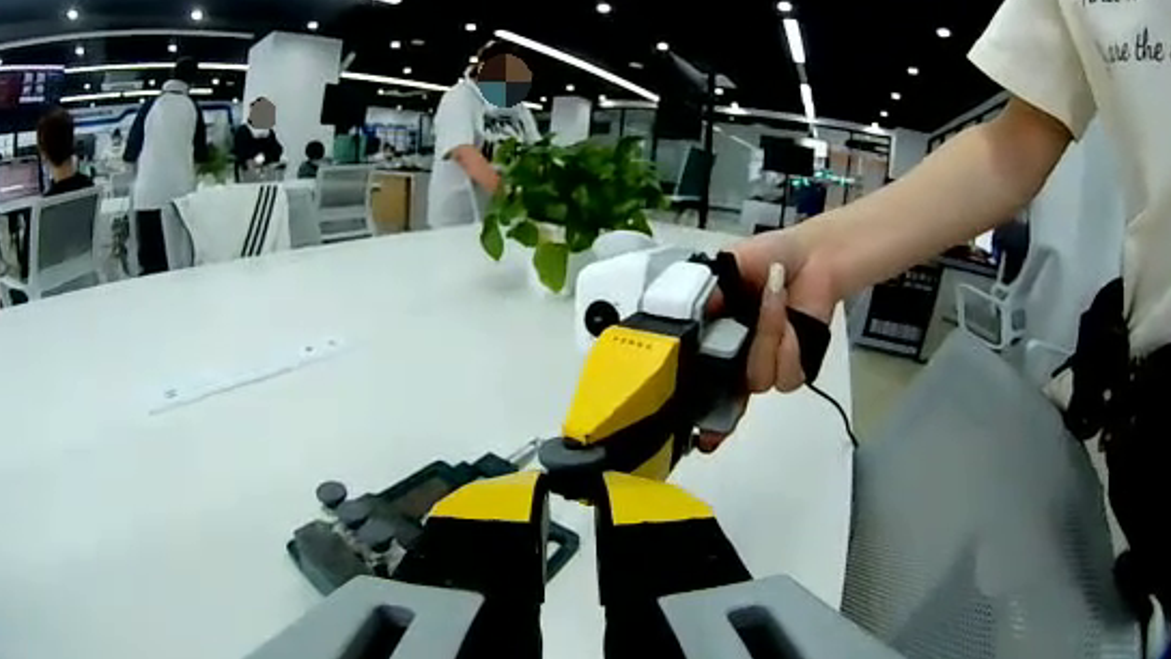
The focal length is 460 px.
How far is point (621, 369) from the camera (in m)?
0.141
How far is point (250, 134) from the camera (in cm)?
269.8
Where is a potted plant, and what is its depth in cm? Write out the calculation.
Location: (560, 197)
Opposite edges: (487, 215), (644, 215)
Apparent size = 644 - 487 = 157 px
Physical size: about 27.9 cm
Distance = focal length * physical size / apparent size = 460 * 27.9 / 157 = 81.7 cm
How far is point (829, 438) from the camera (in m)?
0.406
